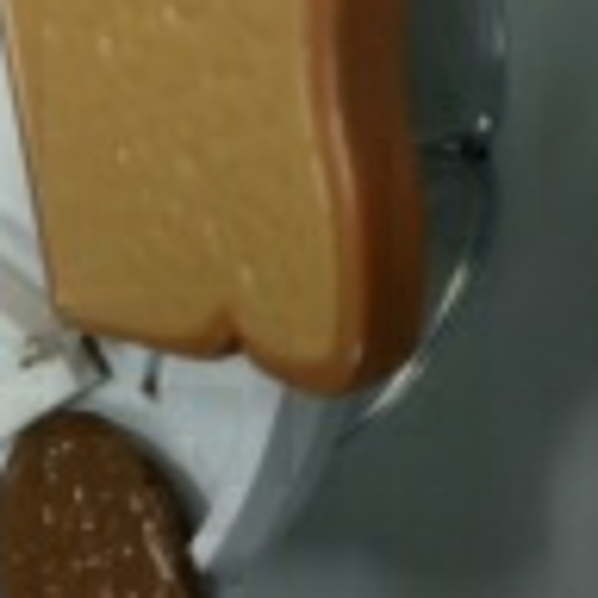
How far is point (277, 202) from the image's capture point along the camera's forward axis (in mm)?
124

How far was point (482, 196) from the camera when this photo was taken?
0.227 meters

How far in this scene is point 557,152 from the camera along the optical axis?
213 millimetres

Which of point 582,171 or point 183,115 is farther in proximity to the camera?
point 582,171

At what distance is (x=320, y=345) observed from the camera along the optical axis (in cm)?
12.3

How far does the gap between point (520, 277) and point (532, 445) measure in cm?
4.3

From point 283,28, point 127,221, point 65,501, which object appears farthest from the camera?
point 65,501

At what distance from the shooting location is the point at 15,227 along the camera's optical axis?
0.191m

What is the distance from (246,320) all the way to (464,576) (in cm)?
15.4

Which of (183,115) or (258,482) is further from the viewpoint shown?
(258,482)

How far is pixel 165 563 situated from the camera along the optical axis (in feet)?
0.584

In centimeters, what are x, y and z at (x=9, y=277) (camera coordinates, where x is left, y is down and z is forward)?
(5.6, -0.4, 18.3)

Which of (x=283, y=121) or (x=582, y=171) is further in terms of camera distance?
(x=582, y=171)

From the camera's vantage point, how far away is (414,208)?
0.118 m

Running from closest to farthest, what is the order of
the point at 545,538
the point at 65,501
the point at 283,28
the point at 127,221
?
the point at 283,28 < the point at 127,221 < the point at 65,501 < the point at 545,538

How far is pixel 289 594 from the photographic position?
301mm

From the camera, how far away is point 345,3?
0.110 metres

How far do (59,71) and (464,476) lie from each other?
152mm

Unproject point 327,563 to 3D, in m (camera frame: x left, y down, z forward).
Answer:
(-0.009, 0.082, 0.288)

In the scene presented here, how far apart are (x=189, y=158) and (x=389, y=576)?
0.583 ft

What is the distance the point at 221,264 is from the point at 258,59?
0.030 meters

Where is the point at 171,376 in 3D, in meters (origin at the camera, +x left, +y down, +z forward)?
(0.025, 0.015, 0.182)

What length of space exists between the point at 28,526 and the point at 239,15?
0.134 meters
